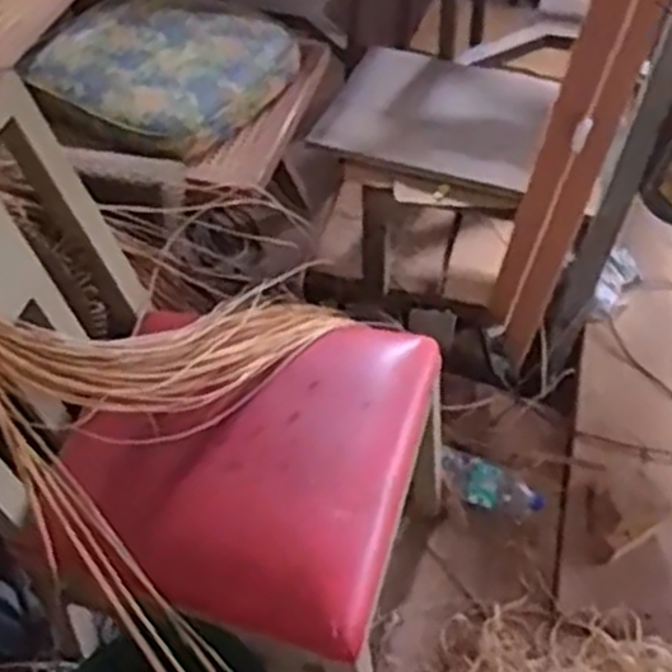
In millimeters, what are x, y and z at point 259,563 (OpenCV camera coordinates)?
(-90, 269, 1147)

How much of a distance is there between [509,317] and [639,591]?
51.7cm

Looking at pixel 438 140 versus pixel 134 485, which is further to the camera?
pixel 438 140

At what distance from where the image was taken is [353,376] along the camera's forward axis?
130.0 centimetres

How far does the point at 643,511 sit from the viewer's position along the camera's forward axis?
1.602 m

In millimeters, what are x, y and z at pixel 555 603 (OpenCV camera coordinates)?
(356, 427, 1534)

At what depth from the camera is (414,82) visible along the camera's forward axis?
1.847 meters

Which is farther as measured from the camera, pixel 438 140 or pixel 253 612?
pixel 438 140

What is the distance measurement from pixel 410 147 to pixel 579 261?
1.278 ft

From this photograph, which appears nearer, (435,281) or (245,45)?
(245,45)

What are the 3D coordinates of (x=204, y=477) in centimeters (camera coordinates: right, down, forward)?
(-16.3, 17.4, 119.0)

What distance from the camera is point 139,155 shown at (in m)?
1.521

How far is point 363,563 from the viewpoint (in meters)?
1.130

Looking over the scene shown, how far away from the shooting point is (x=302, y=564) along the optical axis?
1.131 meters

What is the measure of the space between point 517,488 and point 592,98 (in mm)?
688

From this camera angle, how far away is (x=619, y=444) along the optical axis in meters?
1.734

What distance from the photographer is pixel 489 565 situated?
62.26 inches

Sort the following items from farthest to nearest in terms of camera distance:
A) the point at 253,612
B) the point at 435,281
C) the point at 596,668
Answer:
the point at 435,281 > the point at 596,668 > the point at 253,612

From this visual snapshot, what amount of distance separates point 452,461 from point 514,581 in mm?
234

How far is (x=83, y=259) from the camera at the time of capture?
4.311ft

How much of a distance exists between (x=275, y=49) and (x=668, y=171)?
2.435 ft

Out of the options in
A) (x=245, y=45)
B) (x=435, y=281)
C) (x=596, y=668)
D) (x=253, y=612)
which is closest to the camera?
(x=253, y=612)

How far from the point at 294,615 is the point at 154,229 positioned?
2.119 feet
